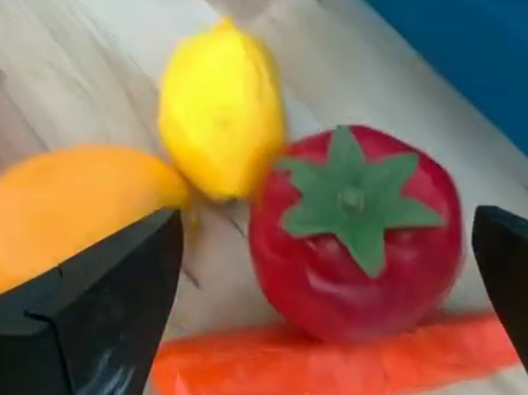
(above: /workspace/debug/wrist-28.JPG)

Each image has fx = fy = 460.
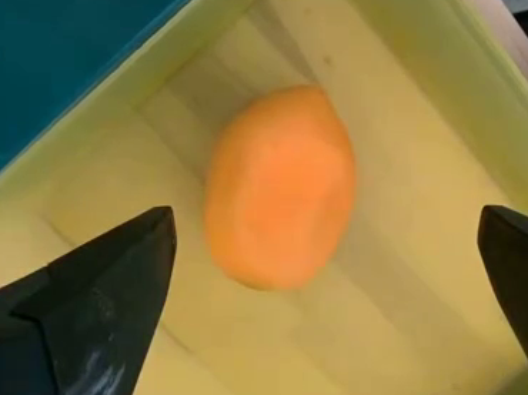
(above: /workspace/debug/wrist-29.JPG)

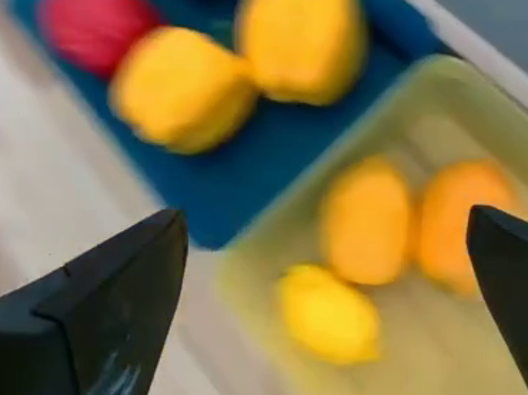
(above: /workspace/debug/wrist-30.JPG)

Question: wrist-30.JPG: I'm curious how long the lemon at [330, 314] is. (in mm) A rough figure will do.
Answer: 69

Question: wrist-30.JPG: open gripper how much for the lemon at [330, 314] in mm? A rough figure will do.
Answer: 43

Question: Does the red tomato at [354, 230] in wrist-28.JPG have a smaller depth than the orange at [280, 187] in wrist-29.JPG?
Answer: Yes

